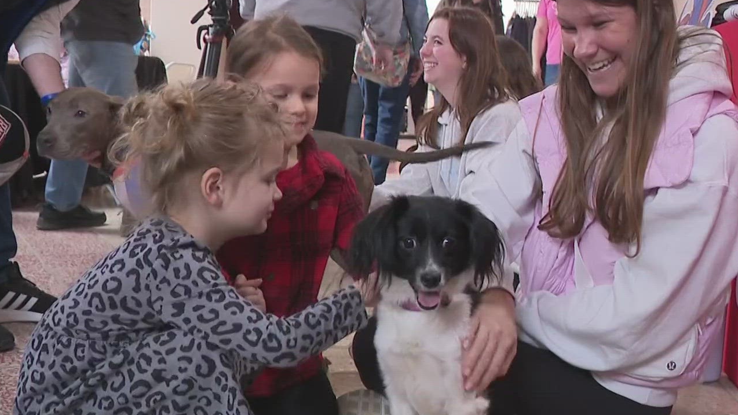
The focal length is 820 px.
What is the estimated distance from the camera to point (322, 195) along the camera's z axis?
6.23 feet

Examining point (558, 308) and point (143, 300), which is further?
point (558, 308)

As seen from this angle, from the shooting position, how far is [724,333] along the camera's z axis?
2.41 metres

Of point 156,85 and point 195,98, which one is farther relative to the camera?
point 156,85

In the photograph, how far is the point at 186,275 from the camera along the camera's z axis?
1424 mm

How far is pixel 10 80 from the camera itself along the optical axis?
5150 mm

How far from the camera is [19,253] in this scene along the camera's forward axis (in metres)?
4.01

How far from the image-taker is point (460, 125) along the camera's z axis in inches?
120

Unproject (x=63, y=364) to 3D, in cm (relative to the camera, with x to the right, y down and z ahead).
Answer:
(-53, 27, 146)

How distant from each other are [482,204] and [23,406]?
41.3 inches

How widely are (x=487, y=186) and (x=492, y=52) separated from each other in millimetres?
1227

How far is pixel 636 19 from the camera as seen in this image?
5.45 feet

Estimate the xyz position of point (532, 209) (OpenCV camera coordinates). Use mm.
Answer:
(395, 4, 1964)

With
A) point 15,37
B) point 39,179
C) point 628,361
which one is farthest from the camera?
point 39,179

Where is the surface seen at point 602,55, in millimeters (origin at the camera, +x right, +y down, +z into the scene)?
(492, -320, 1713)

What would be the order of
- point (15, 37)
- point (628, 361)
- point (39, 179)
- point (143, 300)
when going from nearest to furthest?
point (143, 300)
point (628, 361)
point (15, 37)
point (39, 179)

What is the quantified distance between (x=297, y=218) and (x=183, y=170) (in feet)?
1.40

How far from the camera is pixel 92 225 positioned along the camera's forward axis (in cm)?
479

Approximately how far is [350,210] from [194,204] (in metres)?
0.53

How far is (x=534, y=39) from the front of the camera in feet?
19.1

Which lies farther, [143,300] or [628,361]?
[628,361]

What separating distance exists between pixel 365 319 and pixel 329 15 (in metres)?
1.72

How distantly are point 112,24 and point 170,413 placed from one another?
126 cm
